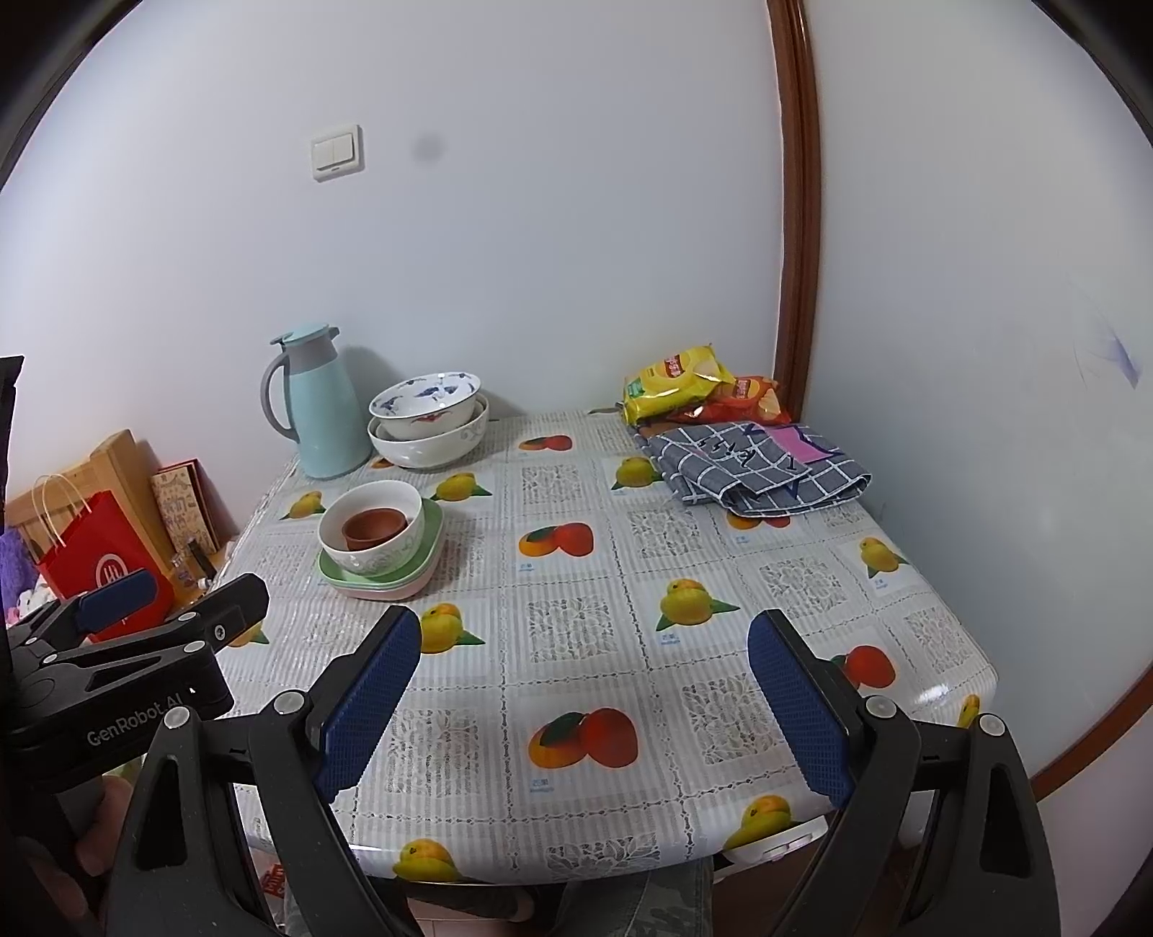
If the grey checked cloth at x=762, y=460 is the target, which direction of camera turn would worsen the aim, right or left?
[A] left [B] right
[A]
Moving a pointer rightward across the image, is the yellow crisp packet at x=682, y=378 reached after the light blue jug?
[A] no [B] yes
[B]
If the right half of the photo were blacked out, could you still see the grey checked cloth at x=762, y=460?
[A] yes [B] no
[B]
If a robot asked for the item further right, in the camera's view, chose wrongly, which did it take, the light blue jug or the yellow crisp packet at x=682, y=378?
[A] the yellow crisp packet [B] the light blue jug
[B]
